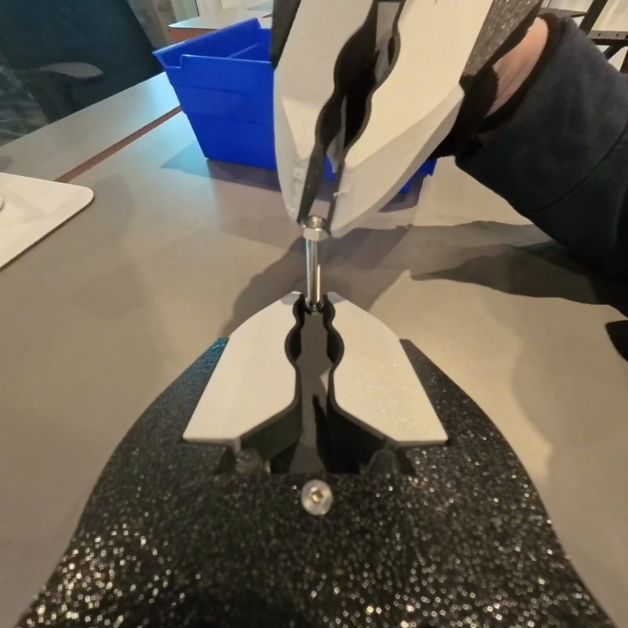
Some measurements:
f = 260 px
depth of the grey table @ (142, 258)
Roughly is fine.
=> approximately 24 cm
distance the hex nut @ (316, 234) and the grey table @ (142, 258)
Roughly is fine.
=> approximately 21 cm
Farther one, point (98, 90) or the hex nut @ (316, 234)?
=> point (98, 90)
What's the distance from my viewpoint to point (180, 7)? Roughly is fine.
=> approximately 287 cm
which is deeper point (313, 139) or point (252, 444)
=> point (313, 139)
